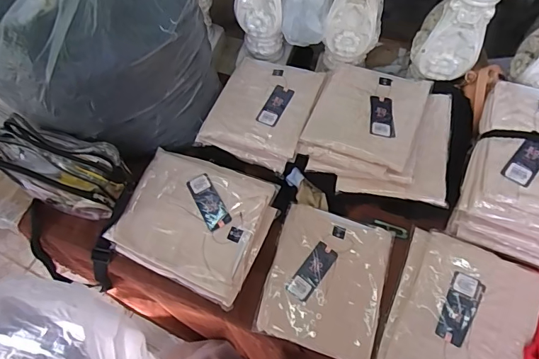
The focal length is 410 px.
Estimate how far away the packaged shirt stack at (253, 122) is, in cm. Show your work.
Opposite edges: (280, 65), (243, 161)
Real size: about 23.2 cm
Apparent size = sqrt((280 - 243)^2 + (161 - 65)^2) = 103 px
Depth = focal length * real size / apparent size = 410 * 23.2 / 103 = 92.3 cm
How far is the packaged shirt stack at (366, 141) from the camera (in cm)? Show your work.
Opposite edges: (299, 138), (449, 137)
Real size: about 31.8 cm
Apparent size = sqrt((449 - 299)^2 + (138 - 137)^2) = 150 px
Depth = focal length * real size / apparent size = 410 * 31.8 / 150 = 86.9 cm
